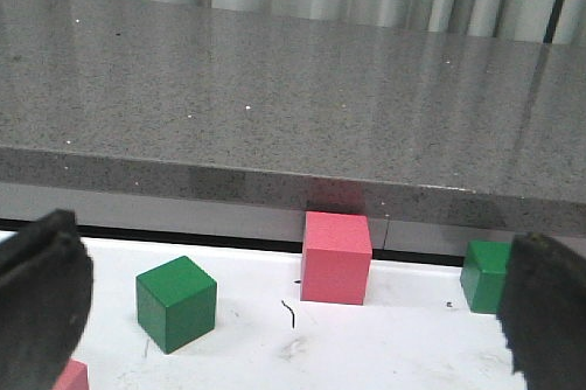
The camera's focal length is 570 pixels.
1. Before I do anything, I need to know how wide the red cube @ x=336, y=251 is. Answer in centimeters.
Around 6.0 centimetres, I'd say.
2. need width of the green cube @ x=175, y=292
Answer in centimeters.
roughly 7.5 centimetres
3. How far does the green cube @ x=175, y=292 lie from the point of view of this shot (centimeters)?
Close to 45.7 centimetres.
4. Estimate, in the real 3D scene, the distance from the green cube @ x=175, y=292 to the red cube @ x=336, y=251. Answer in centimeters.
Estimated: 14.1 centimetres.
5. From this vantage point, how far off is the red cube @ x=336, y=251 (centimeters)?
50.7 centimetres from the camera.
